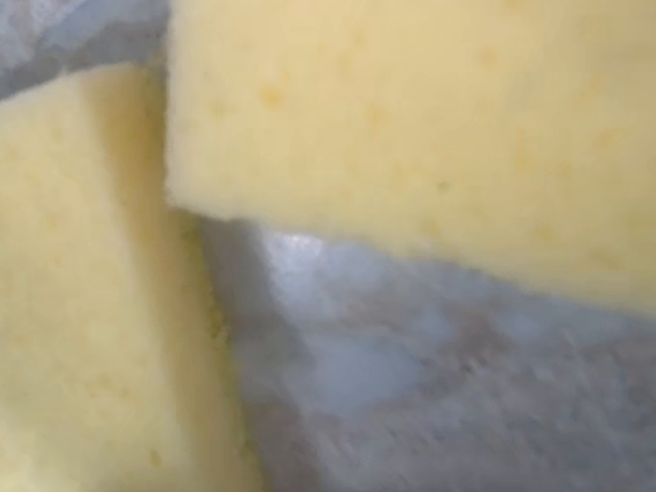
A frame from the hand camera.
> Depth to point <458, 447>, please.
Its depth is about 9.0cm.
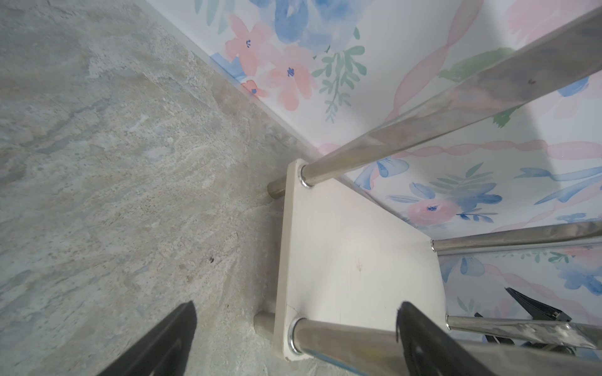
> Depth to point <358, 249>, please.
Its depth is about 30.1cm.
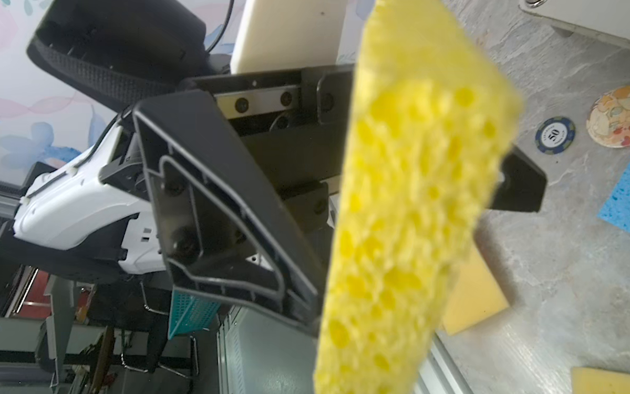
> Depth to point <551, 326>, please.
Its depth is about 31.4cm.
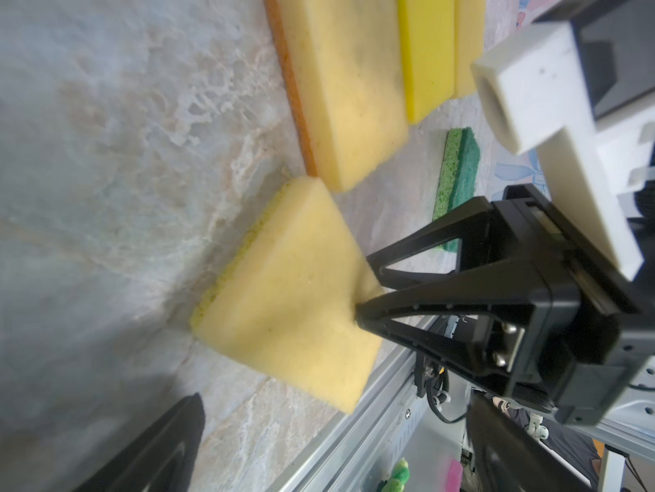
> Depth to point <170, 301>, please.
Its depth is about 9.4cm.
